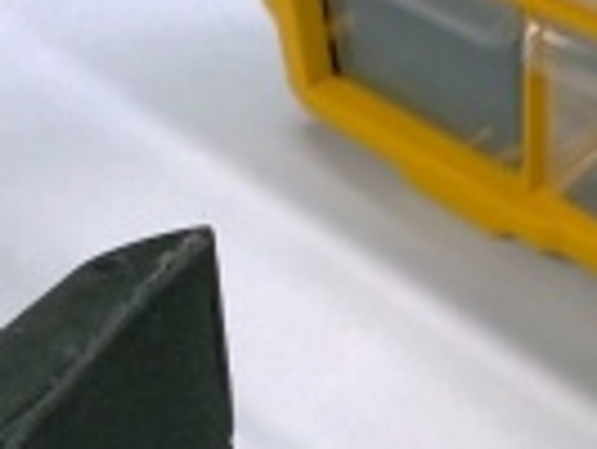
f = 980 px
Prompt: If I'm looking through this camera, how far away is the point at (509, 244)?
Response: Around 384 mm.

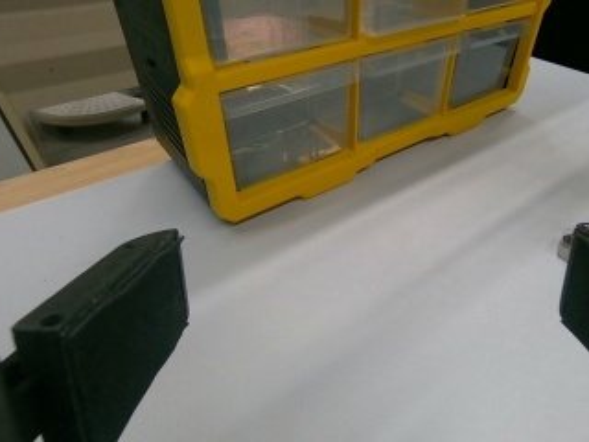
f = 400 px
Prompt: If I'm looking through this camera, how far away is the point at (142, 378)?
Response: Around 76 mm.

